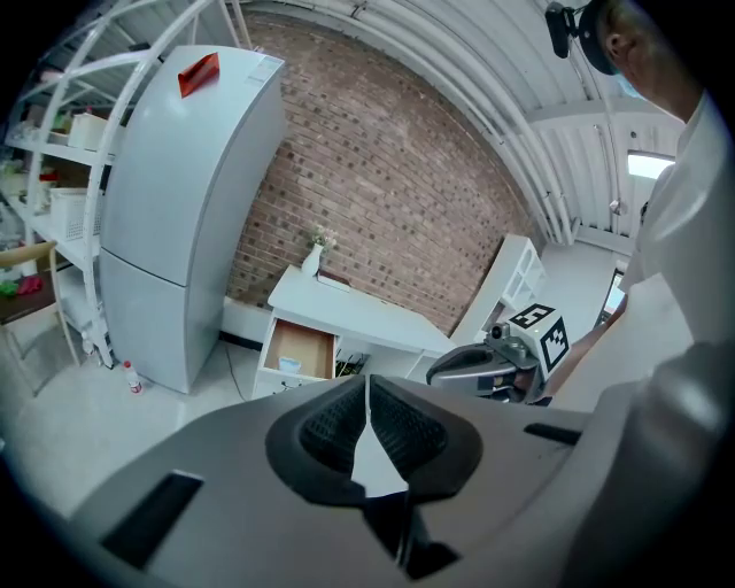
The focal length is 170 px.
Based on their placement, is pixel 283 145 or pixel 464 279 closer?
pixel 283 145

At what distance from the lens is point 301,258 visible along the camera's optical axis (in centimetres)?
121.8

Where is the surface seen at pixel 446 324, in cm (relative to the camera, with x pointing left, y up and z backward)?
(-91.3, -40.7, -198.0)

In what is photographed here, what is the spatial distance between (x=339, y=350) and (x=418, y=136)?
6.440 ft

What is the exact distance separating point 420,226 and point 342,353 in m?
1.317

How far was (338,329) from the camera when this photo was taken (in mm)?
781

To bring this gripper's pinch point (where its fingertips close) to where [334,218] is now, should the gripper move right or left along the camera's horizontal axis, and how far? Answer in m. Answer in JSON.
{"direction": "left", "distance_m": 0.266}

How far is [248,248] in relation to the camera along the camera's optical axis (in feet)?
3.504

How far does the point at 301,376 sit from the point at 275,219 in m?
1.014

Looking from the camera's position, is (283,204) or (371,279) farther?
(371,279)

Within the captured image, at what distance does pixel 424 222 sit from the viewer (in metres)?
1.419

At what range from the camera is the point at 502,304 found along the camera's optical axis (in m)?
2.171

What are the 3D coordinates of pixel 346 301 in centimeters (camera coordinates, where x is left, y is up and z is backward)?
(15.3, -6.8, -109.0)

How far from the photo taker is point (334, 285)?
3.876 feet

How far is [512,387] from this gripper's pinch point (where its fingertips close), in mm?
202

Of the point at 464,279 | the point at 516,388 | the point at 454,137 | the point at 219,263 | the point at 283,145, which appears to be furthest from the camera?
the point at 464,279

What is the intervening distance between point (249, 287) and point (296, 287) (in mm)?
585

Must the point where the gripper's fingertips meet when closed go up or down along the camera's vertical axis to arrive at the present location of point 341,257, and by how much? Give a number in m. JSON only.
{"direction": "up", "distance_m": 0.308}

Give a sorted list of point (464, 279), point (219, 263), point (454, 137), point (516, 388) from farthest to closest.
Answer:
point (464, 279), point (454, 137), point (219, 263), point (516, 388)

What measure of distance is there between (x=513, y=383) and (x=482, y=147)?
2.202 metres

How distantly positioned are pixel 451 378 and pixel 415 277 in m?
1.461

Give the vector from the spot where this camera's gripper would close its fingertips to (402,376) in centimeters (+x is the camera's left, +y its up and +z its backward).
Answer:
(-21.7, -54.5, -102.5)

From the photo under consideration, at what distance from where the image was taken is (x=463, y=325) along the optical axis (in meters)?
1.906

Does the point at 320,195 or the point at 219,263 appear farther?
the point at 320,195

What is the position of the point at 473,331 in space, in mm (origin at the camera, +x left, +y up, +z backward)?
(-1162, -457, -1765)

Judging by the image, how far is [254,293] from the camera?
3.902 ft

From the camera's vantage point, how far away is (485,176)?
4.714ft
